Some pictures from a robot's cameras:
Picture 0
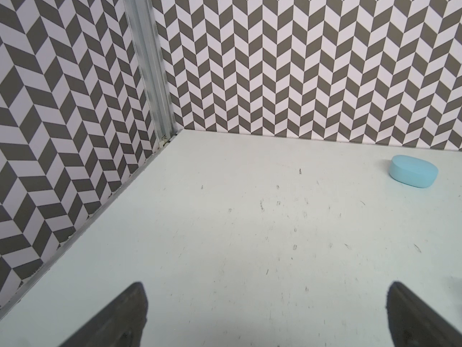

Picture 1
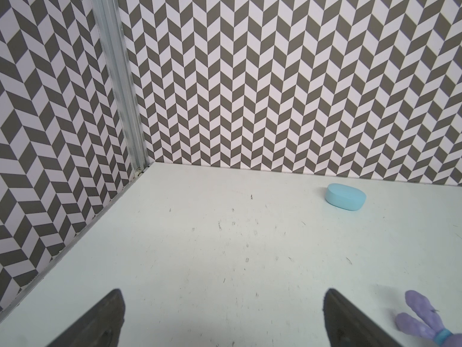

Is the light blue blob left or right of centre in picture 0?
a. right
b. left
a. right
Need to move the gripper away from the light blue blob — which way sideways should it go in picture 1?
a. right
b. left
b. left
